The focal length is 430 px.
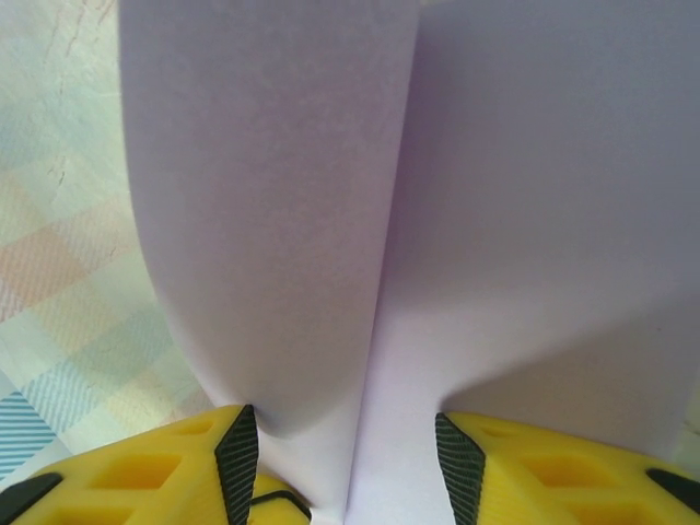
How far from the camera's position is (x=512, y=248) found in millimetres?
62

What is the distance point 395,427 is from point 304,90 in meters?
0.076

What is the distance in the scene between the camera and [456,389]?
0.084 meters

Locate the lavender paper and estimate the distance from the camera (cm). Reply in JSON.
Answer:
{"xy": [273, 219], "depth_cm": 8.1}

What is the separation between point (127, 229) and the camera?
130 millimetres

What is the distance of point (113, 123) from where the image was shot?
0.104 meters

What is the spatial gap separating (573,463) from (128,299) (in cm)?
15.0

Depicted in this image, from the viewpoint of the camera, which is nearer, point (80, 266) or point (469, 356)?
point (469, 356)

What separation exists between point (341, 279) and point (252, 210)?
2.2cm

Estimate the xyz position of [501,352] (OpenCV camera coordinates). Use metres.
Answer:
(0.027, 0.015, 0.074)

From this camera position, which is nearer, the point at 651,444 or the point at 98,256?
the point at 651,444

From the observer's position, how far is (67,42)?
9.8 cm

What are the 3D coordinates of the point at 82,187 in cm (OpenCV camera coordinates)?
(-8.1, -2.4, 13.2)

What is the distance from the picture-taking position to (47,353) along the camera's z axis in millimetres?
302

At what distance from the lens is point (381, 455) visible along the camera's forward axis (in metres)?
0.111

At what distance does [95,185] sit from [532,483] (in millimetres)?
132

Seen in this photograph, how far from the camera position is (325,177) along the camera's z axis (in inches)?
2.81
